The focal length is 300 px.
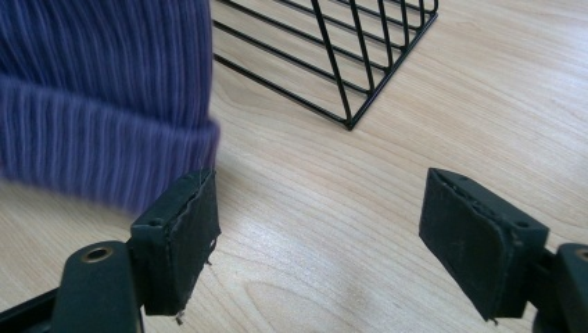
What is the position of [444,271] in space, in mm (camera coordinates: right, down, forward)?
(79, 54, 155)

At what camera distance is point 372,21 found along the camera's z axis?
0.262 metres

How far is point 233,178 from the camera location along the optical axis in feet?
0.597

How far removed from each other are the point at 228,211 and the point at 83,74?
9.9cm

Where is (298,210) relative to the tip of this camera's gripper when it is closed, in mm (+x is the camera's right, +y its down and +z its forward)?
(-6, 16, 59)

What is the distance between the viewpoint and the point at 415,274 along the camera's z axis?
154 mm

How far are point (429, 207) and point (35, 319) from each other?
9.5cm

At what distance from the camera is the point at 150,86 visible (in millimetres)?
147

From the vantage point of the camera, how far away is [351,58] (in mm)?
237

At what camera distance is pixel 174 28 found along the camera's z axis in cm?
13.5

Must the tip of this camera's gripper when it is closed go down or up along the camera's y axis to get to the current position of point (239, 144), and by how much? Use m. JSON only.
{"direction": "up", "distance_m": 0.023}

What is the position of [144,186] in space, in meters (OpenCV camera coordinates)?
(-0.079, 0.010, 0.159)

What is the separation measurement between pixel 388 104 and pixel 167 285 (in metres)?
0.190

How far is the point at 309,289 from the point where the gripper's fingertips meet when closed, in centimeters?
6.4

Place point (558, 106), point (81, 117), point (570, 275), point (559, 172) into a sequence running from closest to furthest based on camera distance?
point (570, 275)
point (81, 117)
point (559, 172)
point (558, 106)

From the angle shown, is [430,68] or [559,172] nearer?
[559,172]

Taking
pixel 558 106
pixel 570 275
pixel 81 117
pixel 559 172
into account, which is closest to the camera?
pixel 570 275

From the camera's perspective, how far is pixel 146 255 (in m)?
0.067

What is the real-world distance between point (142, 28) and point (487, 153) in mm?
210

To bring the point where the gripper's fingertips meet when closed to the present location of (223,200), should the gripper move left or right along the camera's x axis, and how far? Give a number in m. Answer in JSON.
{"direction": "left", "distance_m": 0.049}

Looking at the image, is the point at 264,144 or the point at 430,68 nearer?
the point at 264,144

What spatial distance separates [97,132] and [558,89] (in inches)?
12.21

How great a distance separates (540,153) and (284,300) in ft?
0.613

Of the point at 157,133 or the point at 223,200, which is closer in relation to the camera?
the point at 157,133

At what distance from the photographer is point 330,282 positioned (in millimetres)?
152

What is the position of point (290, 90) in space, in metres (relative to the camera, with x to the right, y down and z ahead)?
(-0.002, -0.056, 0.220)

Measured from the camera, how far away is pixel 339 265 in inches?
6.13
